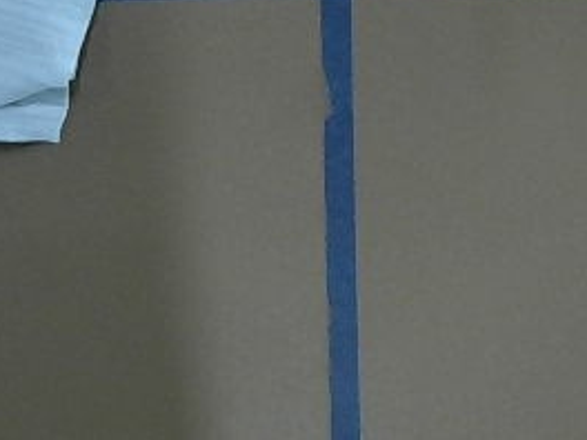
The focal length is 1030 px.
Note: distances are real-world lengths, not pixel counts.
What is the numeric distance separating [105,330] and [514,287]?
13.5 centimetres

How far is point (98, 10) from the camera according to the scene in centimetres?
32.8

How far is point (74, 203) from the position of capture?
33.6 cm

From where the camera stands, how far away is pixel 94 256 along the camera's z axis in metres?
0.34

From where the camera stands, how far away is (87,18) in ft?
1.06

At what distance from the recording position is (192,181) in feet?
1.10

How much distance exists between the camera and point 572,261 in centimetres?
33.6

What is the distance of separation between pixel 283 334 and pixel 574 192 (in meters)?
0.10

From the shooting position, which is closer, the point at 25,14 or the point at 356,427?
the point at 25,14

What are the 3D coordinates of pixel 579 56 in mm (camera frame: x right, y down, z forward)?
(91, -52, 327)

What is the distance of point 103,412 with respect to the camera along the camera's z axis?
1.132ft

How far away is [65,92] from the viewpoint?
329mm

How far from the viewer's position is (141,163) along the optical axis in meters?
0.33

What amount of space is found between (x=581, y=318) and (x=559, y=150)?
5.6cm

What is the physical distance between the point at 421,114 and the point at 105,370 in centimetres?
13.4

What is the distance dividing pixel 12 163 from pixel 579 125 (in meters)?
0.18

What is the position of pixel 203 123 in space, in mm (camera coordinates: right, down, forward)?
(-29, -31, 332)

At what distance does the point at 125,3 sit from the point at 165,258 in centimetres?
8.4

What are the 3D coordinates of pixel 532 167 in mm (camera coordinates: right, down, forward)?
(77, -17, 332)

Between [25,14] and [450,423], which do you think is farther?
[450,423]
